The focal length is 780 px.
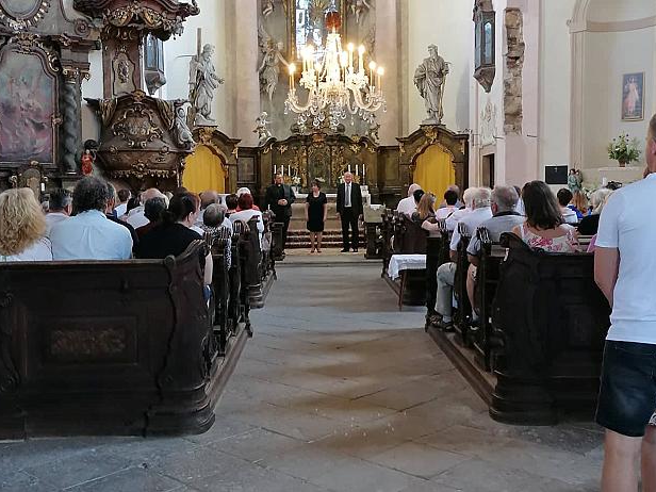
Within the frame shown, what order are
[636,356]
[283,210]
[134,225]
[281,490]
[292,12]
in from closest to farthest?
[636,356], [281,490], [134,225], [283,210], [292,12]

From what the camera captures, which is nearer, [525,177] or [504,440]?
[504,440]

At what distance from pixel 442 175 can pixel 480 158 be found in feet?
7.57

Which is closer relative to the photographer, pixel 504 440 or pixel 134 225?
pixel 504 440

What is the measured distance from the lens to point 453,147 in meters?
20.5

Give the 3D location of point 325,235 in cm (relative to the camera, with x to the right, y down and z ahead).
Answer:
(-6, -24, 1860)

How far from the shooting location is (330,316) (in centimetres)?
889

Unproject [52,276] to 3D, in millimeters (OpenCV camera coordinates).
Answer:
(-1626, 179, 4599)

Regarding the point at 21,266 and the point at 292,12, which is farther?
the point at 292,12

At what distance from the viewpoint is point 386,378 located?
6010mm

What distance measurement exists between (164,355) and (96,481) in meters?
0.97

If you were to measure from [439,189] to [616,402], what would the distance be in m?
18.8

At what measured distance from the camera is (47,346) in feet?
15.3

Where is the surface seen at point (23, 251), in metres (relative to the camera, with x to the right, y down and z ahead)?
(-1.93, 0.04, 4.95)

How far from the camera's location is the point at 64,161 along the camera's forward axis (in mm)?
12773

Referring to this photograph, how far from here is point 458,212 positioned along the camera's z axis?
8233 millimetres

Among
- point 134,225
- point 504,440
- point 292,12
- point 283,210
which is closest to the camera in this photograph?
point 504,440

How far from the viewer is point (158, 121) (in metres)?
13.4

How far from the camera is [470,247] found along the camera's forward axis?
6.32m

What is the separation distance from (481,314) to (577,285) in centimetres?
112

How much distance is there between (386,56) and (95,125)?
469 inches

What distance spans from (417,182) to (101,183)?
17.0 m

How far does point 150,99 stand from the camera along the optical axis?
13.3 m
